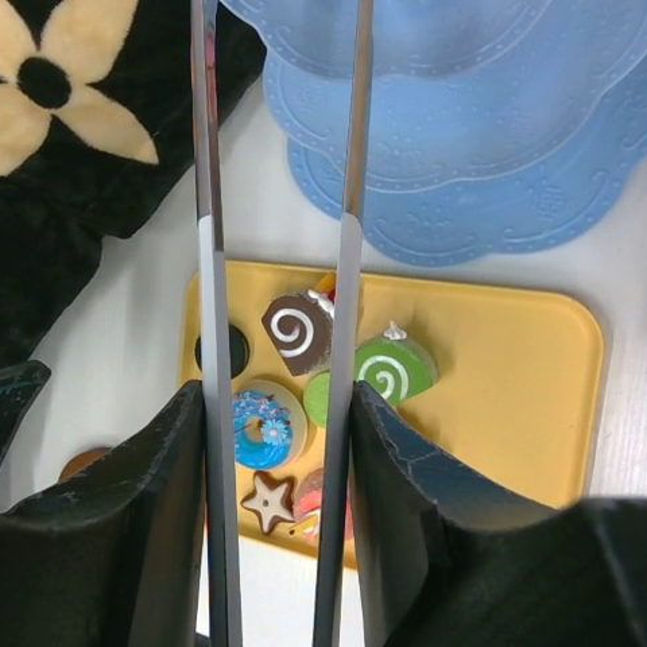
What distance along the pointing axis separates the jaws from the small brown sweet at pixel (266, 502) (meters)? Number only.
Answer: 0.101
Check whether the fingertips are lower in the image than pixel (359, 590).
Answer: no
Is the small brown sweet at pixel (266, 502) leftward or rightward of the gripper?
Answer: left
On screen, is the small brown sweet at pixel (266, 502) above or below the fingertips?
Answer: below
